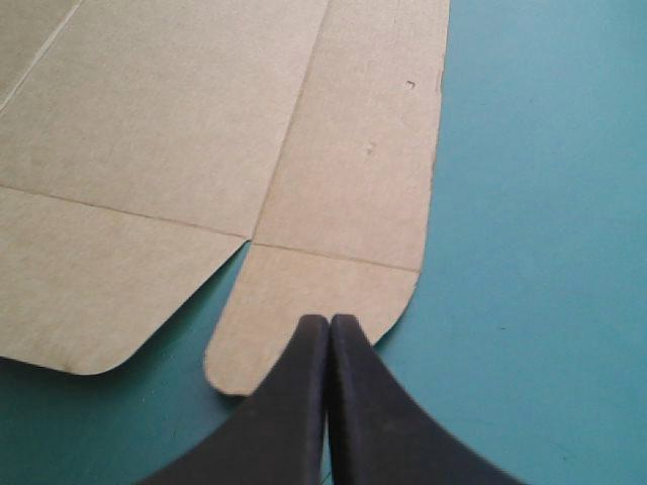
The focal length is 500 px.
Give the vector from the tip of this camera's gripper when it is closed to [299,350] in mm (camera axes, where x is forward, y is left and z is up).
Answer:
(-24, 6, 6)

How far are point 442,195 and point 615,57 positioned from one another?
0.21 metres

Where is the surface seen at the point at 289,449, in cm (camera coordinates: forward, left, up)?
(6.7, 0.4, -3.1)

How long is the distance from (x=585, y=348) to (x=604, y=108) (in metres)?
0.19

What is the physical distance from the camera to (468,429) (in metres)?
0.23

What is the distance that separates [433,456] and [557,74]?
37.8 cm

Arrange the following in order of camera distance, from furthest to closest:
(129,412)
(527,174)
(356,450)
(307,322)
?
(527,174) > (129,412) > (307,322) > (356,450)

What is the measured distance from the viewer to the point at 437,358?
247mm

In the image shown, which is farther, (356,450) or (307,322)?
(307,322)

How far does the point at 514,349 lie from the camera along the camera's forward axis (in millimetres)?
252

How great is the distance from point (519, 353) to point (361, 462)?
0.693 ft

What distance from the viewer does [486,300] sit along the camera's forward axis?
0.876 feet

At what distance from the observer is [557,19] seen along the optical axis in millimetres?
417

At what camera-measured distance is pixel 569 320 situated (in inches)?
10.33

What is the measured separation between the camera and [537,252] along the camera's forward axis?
0.940 feet

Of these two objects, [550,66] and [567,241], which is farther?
[550,66]

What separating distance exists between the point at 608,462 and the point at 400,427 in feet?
0.67

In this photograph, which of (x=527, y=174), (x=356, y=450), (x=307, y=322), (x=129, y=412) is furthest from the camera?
(x=527, y=174)

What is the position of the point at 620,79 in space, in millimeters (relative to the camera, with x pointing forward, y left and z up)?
(376, -222, 104)

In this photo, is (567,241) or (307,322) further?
(567,241)

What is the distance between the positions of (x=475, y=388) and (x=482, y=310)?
0.138 ft

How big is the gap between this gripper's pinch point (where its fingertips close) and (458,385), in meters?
0.14

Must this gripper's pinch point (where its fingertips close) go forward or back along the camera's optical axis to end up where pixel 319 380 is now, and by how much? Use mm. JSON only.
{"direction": "back", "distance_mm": 33}

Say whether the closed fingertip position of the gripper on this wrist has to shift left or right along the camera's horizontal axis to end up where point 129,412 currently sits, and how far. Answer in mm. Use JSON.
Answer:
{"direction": "left", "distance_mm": 91}

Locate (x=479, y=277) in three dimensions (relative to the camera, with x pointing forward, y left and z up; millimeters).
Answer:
(275, -86, -32)

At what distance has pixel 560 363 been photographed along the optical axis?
248 millimetres

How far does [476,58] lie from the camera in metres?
0.39
